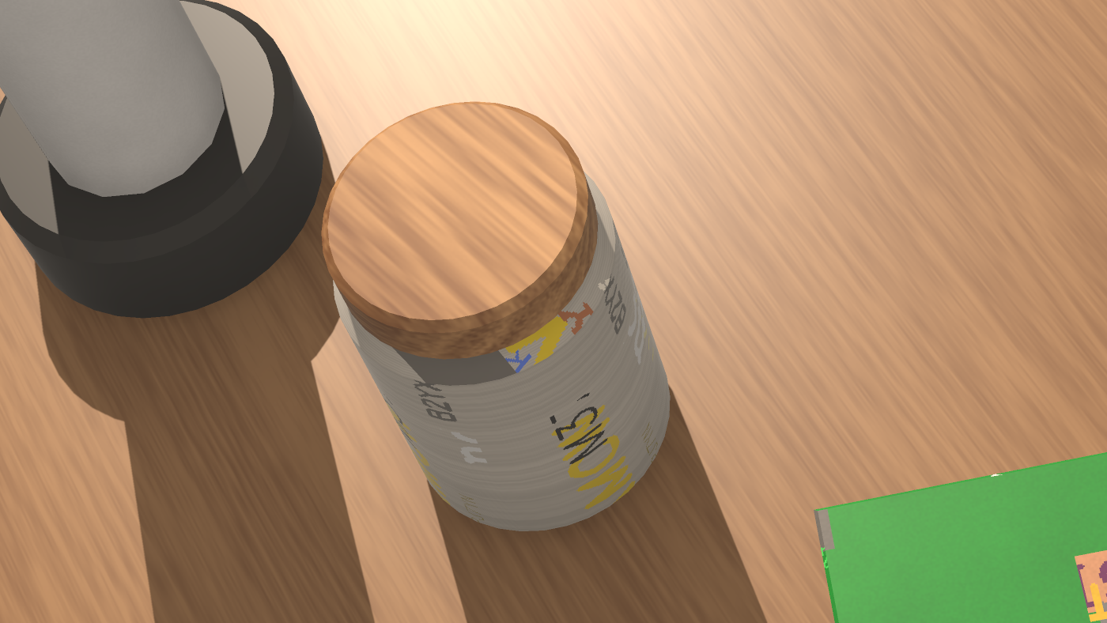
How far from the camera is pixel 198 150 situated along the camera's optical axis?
2.162 ft

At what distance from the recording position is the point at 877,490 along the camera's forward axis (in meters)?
0.61

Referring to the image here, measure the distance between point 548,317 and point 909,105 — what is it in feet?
0.51

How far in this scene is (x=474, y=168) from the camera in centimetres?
56.3

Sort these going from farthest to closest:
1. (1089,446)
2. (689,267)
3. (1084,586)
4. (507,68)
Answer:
(507,68), (689,267), (1089,446), (1084,586)

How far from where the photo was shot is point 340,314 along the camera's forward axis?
22.65 inches

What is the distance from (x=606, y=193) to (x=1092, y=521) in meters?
0.20

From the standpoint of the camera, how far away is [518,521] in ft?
2.02

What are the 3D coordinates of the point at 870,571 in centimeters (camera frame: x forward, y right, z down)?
(51.3, 6.2, 5.1)

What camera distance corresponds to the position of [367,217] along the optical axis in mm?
563

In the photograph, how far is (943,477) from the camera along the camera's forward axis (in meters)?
0.61

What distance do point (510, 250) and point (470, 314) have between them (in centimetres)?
1.7

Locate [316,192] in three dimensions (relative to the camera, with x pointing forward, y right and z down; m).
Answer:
(0.685, -0.062, -0.031)

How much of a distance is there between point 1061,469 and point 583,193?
116mm

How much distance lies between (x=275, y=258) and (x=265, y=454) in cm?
5.5

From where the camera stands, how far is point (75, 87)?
0.62 meters

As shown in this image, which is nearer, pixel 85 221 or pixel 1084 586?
pixel 1084 586

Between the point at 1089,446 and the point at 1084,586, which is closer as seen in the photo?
the point at 1084,586

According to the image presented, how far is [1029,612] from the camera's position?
1.646 ft

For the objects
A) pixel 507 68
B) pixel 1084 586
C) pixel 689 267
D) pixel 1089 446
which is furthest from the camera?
pixel 507 68

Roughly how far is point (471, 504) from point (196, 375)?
9.4 cm

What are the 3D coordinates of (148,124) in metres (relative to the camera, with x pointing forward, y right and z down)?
(0.639, -0.099, -0.046)

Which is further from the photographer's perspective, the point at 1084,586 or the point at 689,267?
the point at 689,267
